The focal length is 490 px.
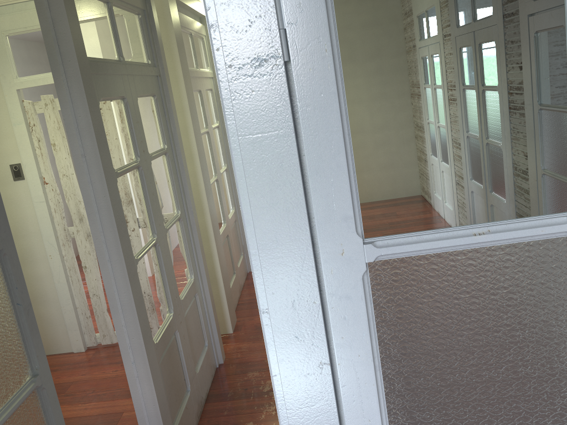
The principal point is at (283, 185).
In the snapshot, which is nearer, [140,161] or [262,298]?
[262,298]

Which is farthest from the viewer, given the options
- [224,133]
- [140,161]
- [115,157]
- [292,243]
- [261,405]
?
[224,133]

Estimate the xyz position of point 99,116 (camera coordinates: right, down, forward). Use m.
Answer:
(-0.80, -0.30, 2.12)

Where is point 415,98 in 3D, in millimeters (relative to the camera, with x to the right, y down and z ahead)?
(216, -142, 806)

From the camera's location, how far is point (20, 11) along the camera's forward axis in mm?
3562

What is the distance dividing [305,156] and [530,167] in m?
0.38

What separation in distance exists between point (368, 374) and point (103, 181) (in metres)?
1.55

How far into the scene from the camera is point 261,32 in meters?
0.77

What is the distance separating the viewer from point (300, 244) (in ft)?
2.76

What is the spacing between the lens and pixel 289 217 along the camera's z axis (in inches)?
32.8

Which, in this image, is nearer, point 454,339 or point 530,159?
point 530,159

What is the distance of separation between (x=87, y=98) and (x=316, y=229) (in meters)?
1.53

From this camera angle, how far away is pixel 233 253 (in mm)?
4700

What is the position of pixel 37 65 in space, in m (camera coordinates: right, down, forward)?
(-3.35, -1.63, 6.67)

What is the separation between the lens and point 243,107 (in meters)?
0.80

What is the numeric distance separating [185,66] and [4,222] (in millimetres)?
2524

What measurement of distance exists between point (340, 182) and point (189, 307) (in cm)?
255

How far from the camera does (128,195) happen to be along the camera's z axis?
12.6ft

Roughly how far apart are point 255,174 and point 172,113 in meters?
2.54

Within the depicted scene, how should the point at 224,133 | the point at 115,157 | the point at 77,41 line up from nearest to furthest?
the point at 77,41 < the point at 115,157 < the point at 224,133

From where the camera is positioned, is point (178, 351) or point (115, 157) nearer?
point (178, 351)

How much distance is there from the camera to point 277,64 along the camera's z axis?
782mm

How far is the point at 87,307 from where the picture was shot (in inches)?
161
